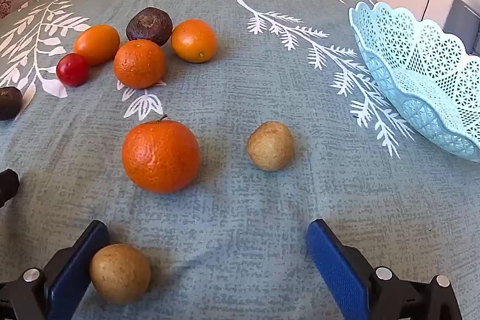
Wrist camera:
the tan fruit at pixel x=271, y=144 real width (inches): 1.0
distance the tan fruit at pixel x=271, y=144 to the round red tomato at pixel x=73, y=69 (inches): 6.5
